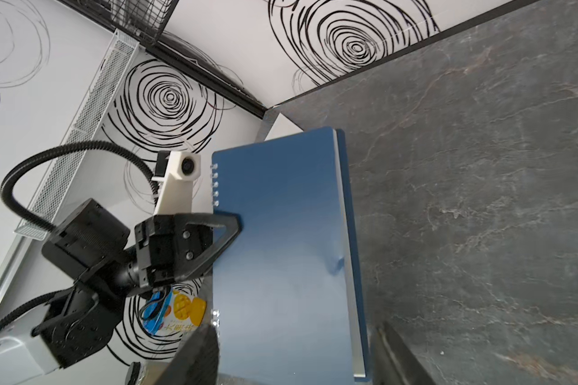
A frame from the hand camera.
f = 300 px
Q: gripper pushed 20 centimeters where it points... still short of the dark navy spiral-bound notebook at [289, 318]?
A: No
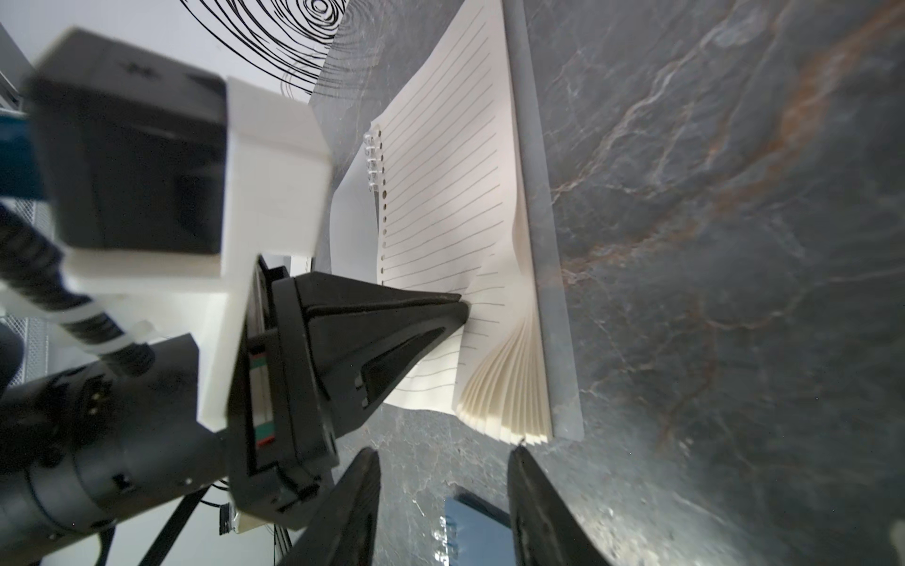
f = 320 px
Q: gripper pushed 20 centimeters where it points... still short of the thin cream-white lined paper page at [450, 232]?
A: No
